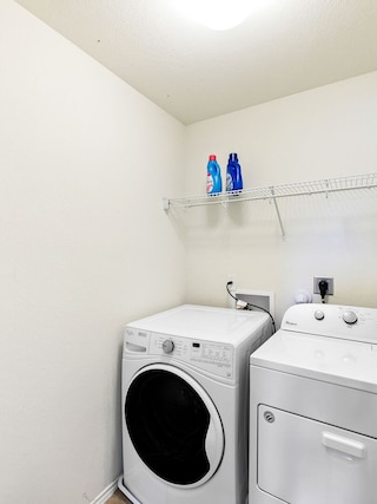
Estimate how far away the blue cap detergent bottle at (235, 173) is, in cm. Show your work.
Opposite edges: (234, 152), (234, 193)
Actual size ≈ 28.4 cm
Size in the image = 193 - 152 = 41 px
Focal length ≈ 280 px
Distance from the camera = focal length · actual size / size in the image = 280 · 28.4 / 41 = 194.0 cm
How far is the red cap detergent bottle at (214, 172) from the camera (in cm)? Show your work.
Opposite edges: (214, 154), (214, 195)
Actual size ≈ 28.7 cm
Size in the image = 195 - 154 = 41 px
Distance from the camera = focal length · actual size / size in the image = 280 · 28.7 / 41 = 196.0 cm
